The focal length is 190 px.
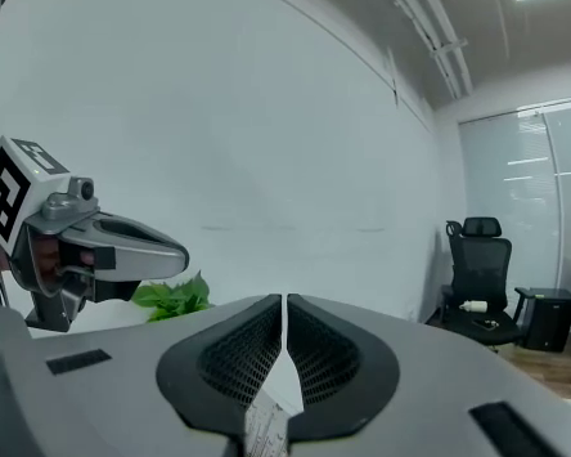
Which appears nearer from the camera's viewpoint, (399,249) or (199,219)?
(199,219)

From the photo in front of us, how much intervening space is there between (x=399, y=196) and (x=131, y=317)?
4.658 ft

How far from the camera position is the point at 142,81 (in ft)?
1.183

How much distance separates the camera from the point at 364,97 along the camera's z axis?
907mm

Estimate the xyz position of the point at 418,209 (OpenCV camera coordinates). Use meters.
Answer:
(1.072, -0.125, 1.378)

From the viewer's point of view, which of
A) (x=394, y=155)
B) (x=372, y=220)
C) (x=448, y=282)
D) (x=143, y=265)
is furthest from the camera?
(x=448, y=282)

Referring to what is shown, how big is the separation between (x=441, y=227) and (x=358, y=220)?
1748mm

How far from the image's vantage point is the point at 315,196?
28.65 inches

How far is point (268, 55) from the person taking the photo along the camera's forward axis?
555 mm

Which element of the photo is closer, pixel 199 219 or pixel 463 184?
pixel 199 219

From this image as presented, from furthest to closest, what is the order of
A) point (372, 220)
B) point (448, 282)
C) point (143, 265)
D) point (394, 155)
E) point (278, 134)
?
point (448, 282), point (394, 155), point (372, 220), point (278, 134), point (143, 265)

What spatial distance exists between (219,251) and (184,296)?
5.96 inches

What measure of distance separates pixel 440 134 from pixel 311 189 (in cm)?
234.1

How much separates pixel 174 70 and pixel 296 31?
2.017 ft

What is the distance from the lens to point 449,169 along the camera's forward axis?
180.2 cm

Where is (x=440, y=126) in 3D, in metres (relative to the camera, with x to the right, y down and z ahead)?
(1.950, -1.199, 1.807)

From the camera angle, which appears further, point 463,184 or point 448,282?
point 448,282

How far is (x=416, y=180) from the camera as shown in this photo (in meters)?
1.341

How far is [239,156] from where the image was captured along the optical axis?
1.799 ft

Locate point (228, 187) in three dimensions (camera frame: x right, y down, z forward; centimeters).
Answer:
(-16.6, -11.6, 53.9)

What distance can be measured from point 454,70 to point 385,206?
1945mm

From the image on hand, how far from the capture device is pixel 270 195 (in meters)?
0.618

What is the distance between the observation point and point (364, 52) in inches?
35.52
